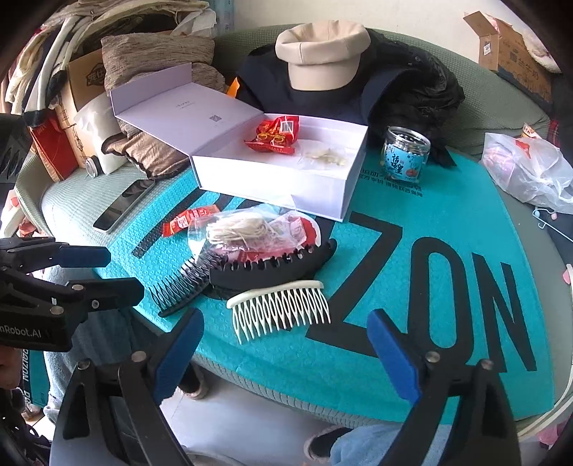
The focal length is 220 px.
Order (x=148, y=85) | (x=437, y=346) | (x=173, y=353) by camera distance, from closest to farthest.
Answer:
1. (x=173, y=353)
2. (x=437, y=346)
3. (x=148, y=85)

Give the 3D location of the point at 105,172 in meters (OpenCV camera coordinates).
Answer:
(-0.472, -0.196, 0.413)

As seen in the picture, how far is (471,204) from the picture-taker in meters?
0.274

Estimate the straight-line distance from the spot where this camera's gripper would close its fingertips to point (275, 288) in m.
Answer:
0.054

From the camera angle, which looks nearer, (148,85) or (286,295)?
(286,295)

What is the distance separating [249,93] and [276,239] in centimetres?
35.9

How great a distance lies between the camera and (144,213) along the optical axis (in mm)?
281

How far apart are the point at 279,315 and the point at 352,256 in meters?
0.098

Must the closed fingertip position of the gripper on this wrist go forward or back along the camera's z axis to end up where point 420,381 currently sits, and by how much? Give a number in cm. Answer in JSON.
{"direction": "back", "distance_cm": 7.3}

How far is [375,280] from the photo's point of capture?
7.78 inches

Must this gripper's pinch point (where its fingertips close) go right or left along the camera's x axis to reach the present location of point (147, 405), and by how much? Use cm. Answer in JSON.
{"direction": "left", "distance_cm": 4.1}

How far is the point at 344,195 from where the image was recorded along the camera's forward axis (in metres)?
0.223

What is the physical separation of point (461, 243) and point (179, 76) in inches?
23.98

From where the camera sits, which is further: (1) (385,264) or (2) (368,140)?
(2) (368,140)

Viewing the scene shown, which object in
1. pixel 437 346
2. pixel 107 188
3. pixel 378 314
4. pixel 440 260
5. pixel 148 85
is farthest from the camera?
pixel 107 188

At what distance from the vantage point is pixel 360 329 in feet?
0.540

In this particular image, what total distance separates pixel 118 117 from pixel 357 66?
0.446 meters

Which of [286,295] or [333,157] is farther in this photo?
[333,157]

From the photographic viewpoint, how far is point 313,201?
244mm

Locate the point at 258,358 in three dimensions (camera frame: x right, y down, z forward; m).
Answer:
(-0.020, 0.084, 0.150)

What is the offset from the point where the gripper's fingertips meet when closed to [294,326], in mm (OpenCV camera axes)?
(7, 26, 39)

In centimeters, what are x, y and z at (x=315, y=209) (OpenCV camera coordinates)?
(3.6, -4.4, 25.0)

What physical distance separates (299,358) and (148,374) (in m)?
0.116

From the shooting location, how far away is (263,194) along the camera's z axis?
269mm

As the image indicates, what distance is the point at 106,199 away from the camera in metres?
0.333

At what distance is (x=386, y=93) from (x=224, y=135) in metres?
0.329

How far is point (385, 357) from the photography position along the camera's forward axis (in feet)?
0.269
